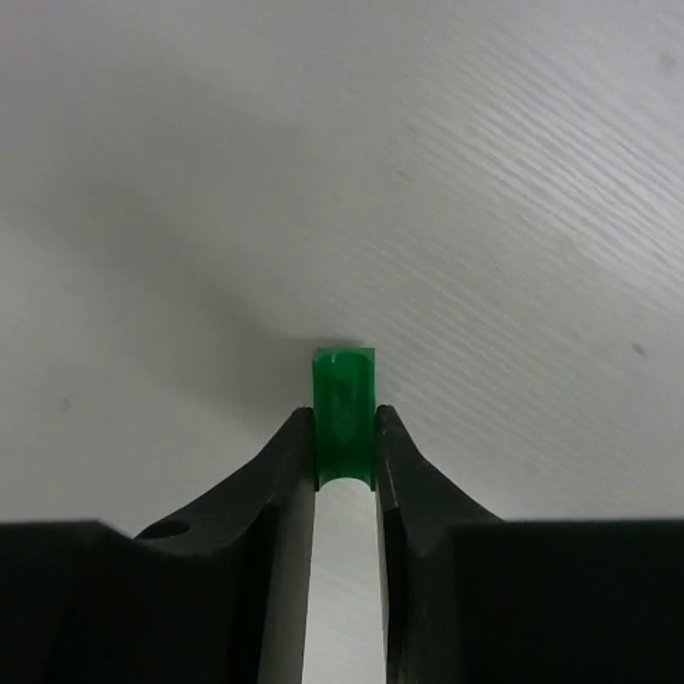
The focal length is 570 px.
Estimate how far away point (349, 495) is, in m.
0.17
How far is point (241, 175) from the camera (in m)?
0.14
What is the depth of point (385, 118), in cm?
14.0
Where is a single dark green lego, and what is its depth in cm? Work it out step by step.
Position in the image: (345, 374)
Endpoints: (344, 346), (344, 478)
Size in the image = 478 - 346 = 132 px
True size ≈ 3.4 cm
Depth = focal length × true size / size in the image = 570 × 3.4 / 132 = 14.7 cm
